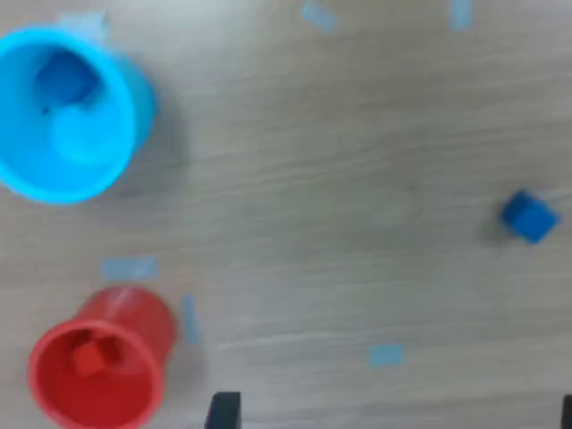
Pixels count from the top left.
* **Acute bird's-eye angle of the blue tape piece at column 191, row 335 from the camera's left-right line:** 86 degrees
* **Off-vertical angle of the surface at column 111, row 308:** 9 degrees
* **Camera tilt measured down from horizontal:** 70 degrees
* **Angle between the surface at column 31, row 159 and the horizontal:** 90 degrees
